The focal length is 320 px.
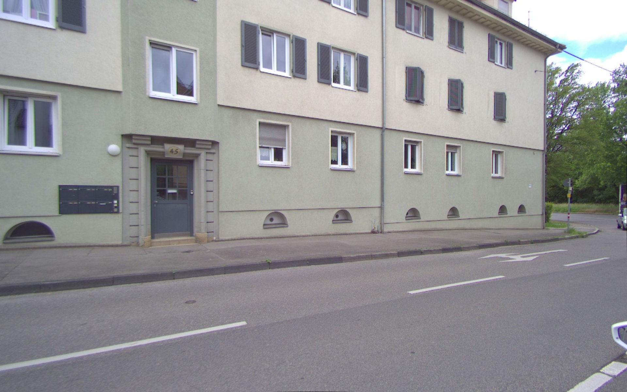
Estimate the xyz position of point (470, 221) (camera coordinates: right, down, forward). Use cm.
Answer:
(812, 119, 1692)

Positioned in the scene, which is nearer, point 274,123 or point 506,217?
point 274,123

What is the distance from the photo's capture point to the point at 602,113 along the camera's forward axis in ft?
134

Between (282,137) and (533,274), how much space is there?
26.8ft

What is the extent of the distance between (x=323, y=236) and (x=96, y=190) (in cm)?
680

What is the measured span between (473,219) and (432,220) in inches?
125

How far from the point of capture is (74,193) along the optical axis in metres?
8.13

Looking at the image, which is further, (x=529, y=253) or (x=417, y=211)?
(x=417, y=211)

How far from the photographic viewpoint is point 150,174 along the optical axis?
936 centimetres

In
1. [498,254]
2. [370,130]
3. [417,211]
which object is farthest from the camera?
[417,211]

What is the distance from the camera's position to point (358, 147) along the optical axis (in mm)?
12882

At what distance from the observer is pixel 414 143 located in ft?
48.6

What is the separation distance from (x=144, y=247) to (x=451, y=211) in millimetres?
13968

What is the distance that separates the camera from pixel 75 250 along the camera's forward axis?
7.73 m

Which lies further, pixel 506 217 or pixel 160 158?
pixel 506 217

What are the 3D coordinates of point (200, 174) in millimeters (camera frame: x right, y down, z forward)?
(-3456, -682, 9663)

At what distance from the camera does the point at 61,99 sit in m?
7.98

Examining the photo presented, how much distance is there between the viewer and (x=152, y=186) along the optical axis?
9406 mm

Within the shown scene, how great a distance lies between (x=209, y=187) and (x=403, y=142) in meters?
9.93

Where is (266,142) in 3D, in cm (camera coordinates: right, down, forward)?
(-170, -184, 1098)

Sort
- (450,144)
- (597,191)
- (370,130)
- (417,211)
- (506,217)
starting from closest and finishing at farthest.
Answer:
(370,130), (417,211), (450,144), (506,217), (597,191)

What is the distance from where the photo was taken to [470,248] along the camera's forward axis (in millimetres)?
10954

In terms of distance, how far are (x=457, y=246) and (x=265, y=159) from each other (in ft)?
23.4
